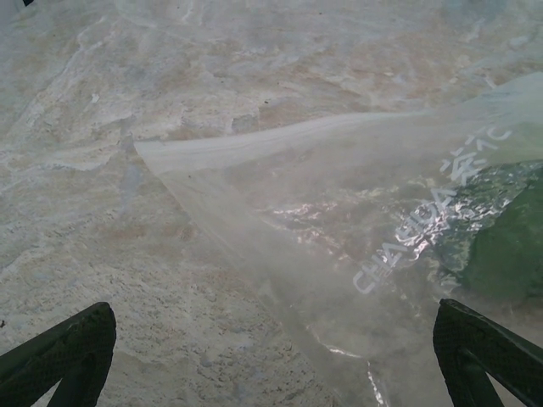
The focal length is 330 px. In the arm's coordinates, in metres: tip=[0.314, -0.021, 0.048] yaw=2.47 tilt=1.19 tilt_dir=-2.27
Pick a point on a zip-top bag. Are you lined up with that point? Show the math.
Zip-top bag: at (339, 220)
Going straight down, the gripper lands at: (267, 363)
Offset right in the image ≈ 0.038 m
Offset up in the image ≈ 0.071 m
Image right, in the arm's axes = (cos(yaw), sin(yaw)) = (cos(2.47), sin(2.47)) = (-0.783, 0.622)
Image up, in the arm's axes = (-sin(yaw), cos(yaw)) = (-0.622, -0.783)
Move = offset right × image right + offset up × image up = 0.038 × (-0.783, 0.622) + 0.071 × (-0.622, -0.783) = (-0.074, -0.032) m
New position = tip + move = (0.314, -0.021) + (-0.074, -0.032) = (0.240, -0.053) m
Length of the move = √((-0.074)² + (-0.032)²) = 0.081 m
Lined up (within 0.02 m)? 0.081 ≥ 0.02, so no
